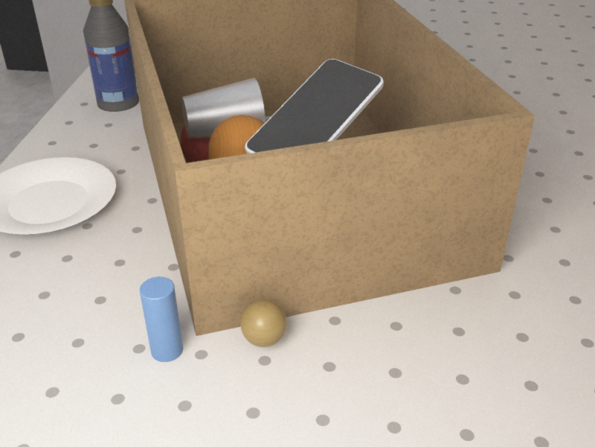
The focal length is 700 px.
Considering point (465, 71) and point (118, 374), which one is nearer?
point (118, 374)

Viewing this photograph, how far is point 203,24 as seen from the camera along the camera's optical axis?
85.5 cm

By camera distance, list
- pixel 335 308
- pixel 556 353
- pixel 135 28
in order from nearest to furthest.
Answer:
pixel 556 353, pixel 335 308, pixel 135 28

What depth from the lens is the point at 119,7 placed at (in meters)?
2.144

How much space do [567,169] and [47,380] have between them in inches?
24.34

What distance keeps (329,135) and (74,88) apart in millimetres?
534

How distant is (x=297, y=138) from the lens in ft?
2.087

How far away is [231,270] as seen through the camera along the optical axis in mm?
581

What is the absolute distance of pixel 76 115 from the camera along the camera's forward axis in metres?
0.945

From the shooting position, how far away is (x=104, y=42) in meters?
0.896

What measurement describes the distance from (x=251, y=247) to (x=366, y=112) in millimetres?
420

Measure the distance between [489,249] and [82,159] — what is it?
0.476m

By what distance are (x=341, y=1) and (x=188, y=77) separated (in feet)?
0.713

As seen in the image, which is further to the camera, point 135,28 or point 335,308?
point 135,28

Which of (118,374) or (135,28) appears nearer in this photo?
(118,374)

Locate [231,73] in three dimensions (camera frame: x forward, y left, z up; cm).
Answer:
(90.3, 8.5, 19.5)

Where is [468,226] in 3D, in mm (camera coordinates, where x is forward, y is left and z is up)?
(632, -155, -3)

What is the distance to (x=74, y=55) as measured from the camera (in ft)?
7.417

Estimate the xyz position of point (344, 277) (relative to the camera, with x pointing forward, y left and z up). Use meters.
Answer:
(0.623, -0.042, -0.048)

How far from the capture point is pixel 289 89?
3.087 ft

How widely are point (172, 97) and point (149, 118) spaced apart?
6.46 inches

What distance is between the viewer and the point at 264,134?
64.5 cm

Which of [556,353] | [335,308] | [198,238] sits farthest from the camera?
[335,308]
